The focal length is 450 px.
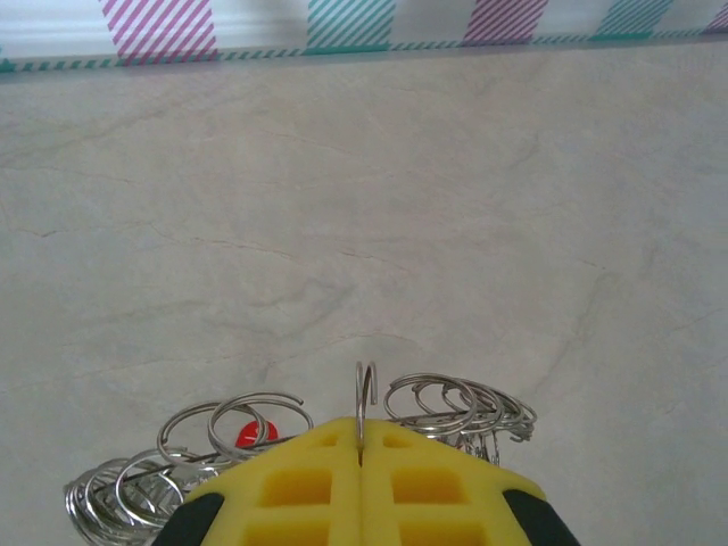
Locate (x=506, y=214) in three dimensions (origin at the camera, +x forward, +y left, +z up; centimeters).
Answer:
(36.0, -12.1, 4.8)

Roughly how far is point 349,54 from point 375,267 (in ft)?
0.830

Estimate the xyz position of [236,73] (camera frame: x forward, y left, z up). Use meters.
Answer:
(0.401, 0.109, 0.181)

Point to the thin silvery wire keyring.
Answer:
[456,406]

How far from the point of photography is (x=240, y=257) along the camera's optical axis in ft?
1.013

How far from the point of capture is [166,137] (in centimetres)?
35.4

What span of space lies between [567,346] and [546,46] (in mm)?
365

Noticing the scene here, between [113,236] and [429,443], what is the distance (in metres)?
0.294

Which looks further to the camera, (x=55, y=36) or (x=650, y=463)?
(x=55, y=36)

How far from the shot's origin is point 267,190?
1.116ft

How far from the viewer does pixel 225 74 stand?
398 millimetres

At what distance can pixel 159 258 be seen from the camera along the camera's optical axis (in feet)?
0.985

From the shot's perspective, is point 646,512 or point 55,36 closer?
point 646,512

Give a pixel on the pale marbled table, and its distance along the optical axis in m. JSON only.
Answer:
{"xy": [364, 206], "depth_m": 0.345}

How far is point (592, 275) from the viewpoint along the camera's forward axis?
0.341 m

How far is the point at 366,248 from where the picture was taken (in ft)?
1.071

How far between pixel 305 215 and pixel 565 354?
0.209 meters

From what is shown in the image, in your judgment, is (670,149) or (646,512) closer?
(646,512)

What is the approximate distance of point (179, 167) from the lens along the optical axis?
34.0 cm
